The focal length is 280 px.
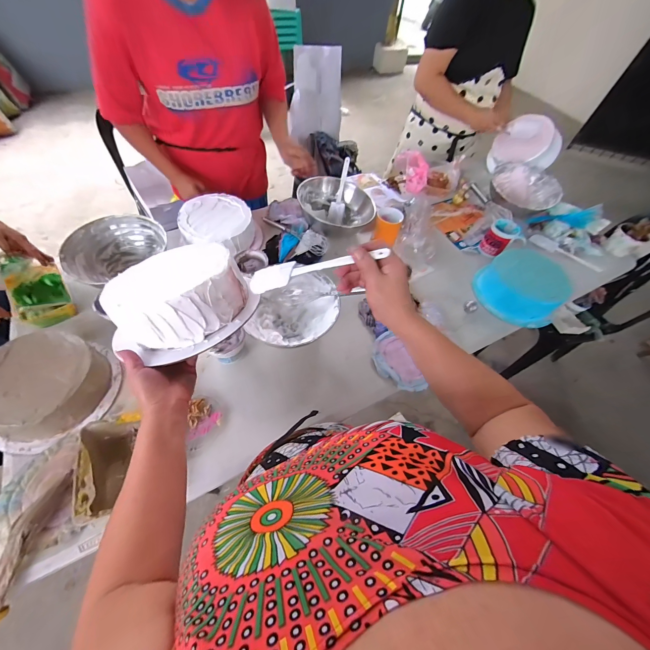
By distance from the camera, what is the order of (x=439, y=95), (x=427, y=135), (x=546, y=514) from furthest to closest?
(x=427, y=135) > (x=439, y=95) > (x=546, y=514)

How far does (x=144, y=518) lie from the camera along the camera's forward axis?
0.30 metres

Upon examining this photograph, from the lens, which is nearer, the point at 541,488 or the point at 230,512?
the point at 541,488

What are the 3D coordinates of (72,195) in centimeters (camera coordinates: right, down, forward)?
(-161.4, -82.8, 180.7)

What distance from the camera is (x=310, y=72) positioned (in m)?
1.39

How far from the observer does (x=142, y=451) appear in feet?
1.11

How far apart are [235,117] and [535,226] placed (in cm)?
105.2

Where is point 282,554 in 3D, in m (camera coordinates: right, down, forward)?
(-0.031, 0.166, 0.204)

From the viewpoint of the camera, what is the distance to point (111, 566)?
0.27m

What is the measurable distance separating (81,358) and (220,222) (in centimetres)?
46.7

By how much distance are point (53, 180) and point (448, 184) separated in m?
2.42

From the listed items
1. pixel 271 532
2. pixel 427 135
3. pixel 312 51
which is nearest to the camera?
pixel 271 532

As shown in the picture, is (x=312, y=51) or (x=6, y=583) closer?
(x=6, y=583)

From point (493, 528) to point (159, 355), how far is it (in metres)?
0.43

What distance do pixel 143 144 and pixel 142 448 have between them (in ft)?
2.90

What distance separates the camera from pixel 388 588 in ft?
0.55

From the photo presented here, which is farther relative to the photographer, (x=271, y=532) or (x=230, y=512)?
(x=230, y=512)

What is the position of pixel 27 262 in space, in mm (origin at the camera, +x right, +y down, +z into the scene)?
(-732, -154, 694)

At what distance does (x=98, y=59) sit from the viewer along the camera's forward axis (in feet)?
2.16

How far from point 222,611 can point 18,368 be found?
0.63m

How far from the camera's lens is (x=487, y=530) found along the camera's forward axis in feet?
0.61

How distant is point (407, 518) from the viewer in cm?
20.6

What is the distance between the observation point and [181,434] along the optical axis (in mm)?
373
